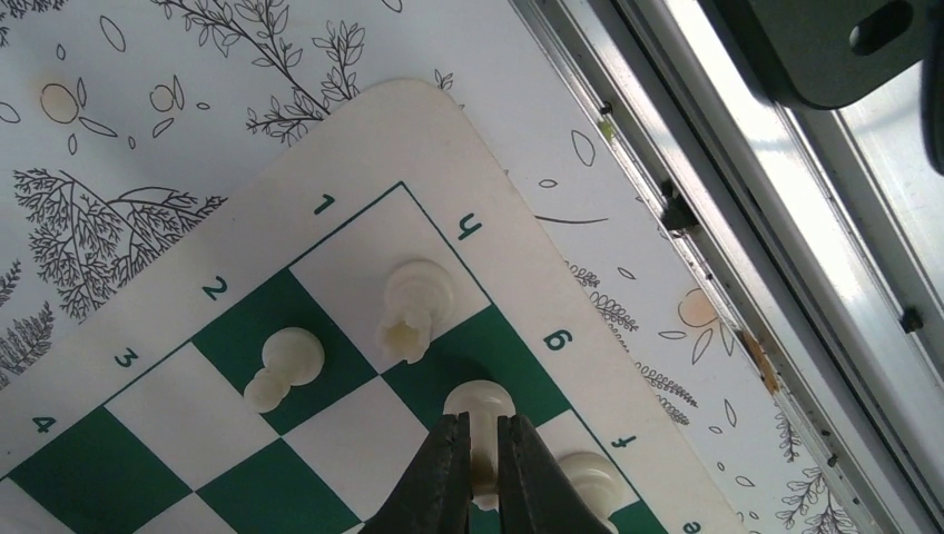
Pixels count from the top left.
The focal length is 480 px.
In this image, the depth of the white pawn at column 293, row 350 is roughly 123 mm.
The span of the white pawn at column 293, row 350 along its longest direction is 22 mm.
